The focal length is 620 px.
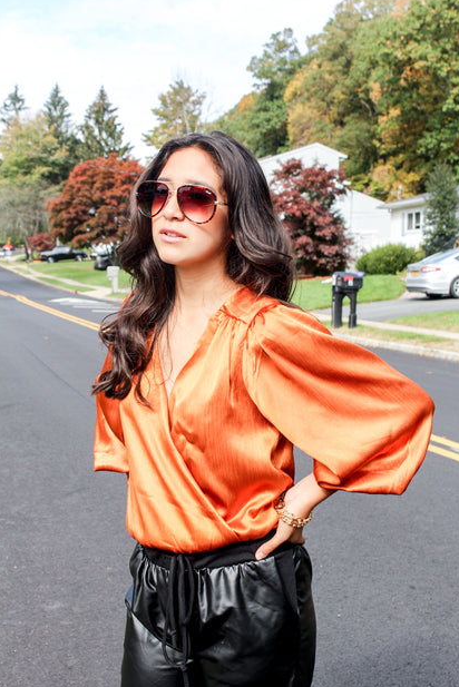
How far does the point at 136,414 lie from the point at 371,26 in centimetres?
5359

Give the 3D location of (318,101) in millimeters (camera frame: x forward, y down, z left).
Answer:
(55106, -21371, -7828)

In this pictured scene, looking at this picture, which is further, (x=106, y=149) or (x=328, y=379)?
(x=106, y=149)

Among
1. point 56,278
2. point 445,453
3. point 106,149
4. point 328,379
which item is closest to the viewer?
point 328,379

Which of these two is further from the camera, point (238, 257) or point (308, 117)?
point (308, 117)

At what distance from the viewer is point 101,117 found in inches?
2986

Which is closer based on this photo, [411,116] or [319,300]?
[319,300]

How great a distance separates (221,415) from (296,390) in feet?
0.61

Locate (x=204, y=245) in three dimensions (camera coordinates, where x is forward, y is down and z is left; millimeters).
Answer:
(1591, -250, 64)

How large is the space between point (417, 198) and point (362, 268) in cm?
800

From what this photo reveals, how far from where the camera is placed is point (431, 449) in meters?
5.49

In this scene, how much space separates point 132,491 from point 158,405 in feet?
0.84

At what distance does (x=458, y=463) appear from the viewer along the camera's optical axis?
5067mm

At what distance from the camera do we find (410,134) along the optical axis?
4452 centimetres

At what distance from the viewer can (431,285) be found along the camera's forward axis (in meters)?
17.0

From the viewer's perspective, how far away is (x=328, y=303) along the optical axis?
689 inches

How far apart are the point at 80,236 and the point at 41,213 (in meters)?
25.0

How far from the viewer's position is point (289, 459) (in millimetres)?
1548

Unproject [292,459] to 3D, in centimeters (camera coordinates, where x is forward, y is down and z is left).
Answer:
(158, 29, -16)

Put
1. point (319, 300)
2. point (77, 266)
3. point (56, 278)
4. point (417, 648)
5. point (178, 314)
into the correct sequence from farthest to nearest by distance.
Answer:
1. point (77, 266)
2. point (56, 278)
3. point (319, 300)
4. point (417, 648)
5. point (178, 314)

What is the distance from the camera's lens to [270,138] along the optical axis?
6195 cm

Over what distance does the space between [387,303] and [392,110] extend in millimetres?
32771

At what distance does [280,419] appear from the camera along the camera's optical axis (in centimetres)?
142
